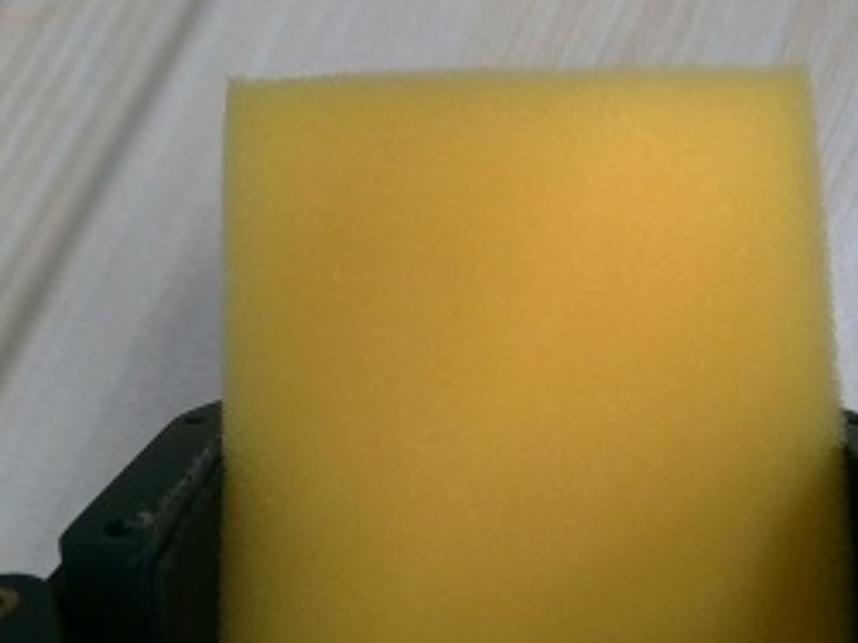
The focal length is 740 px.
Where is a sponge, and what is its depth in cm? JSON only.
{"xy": [531, 446], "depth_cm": 7.7}
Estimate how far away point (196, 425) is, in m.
0.088
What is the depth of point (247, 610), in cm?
8.0
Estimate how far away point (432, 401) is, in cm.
7.7
